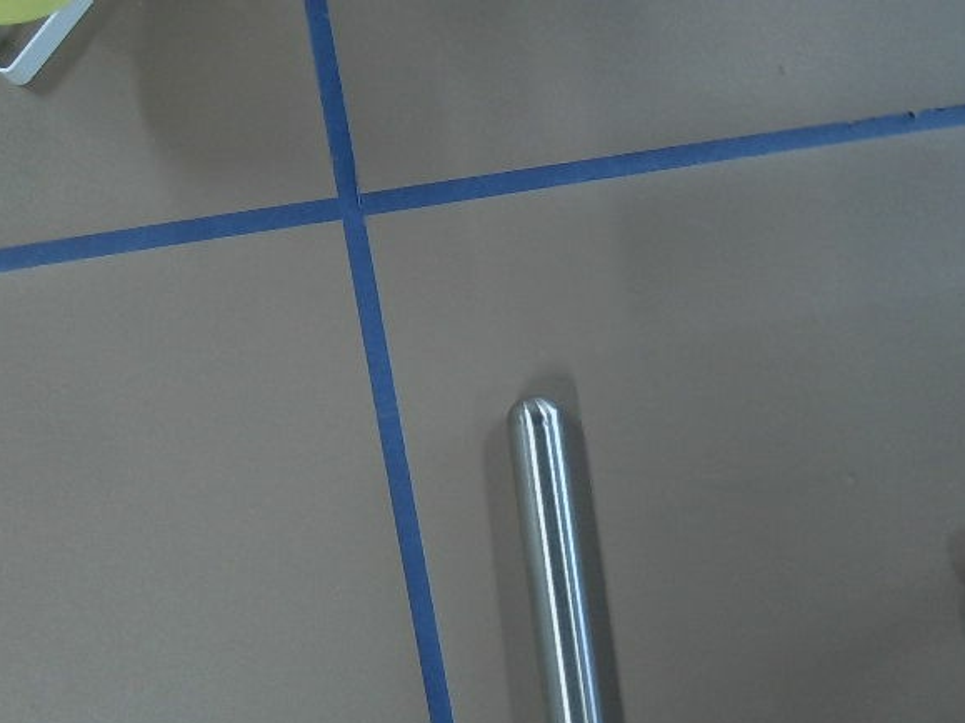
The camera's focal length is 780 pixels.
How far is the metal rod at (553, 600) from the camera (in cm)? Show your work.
True span ≈ 2.3 cm
Edge pixels: (531, 603), (584, 596)
Apparent span = √((584 - 531)² + (603 - 596)²) = 53 px
Distance = focal length · true span / apparent span = 780 · 2.3 / 53 = 33.8 cm
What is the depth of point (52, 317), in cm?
33.0
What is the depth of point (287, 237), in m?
0.34
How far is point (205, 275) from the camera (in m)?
0.34
